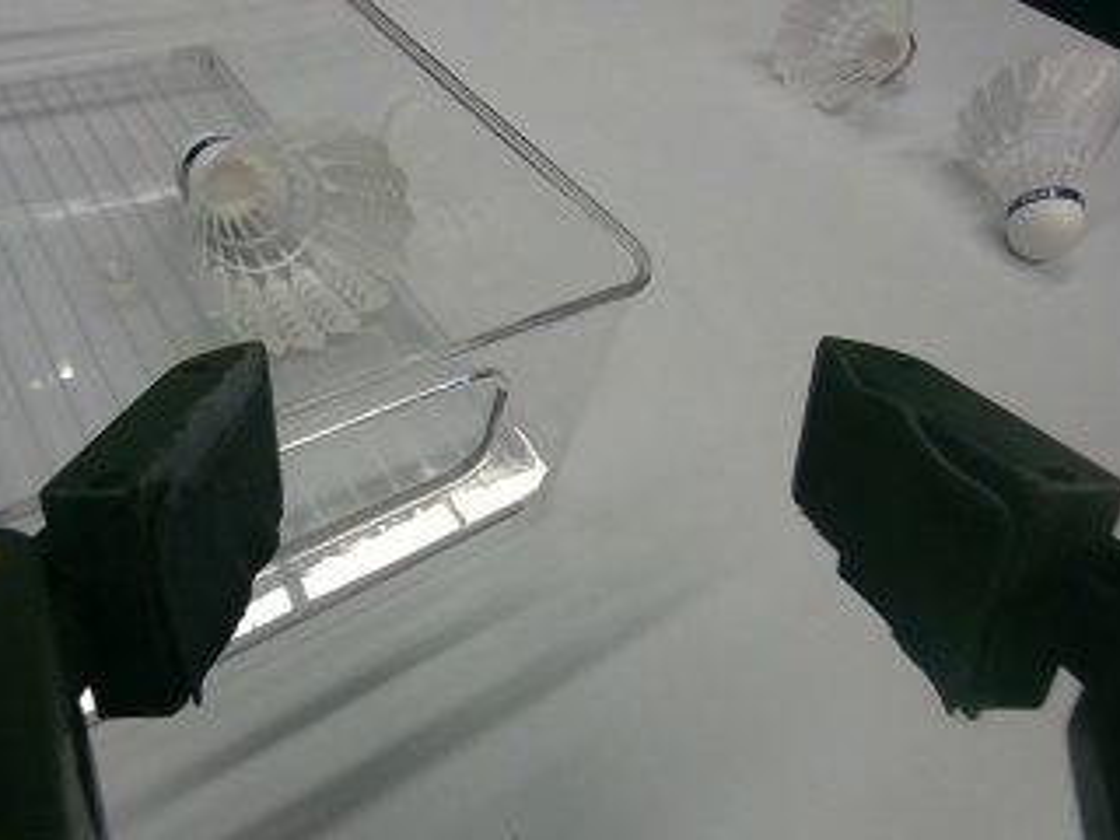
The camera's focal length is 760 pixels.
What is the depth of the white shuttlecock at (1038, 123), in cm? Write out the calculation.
True size: about 7.2 cm
Edge pixels: (1005, 219), (1062, 58)
Apparent size = sqrt((1062 - 1005)^2 + (219 - 58)^2) = 171 px
Depth = focal length * true size / apparent size = 760 * 7.2 / 171 = 32.0 cm
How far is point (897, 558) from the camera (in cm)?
8.3
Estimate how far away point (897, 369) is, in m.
0.09
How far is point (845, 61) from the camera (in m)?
0.39
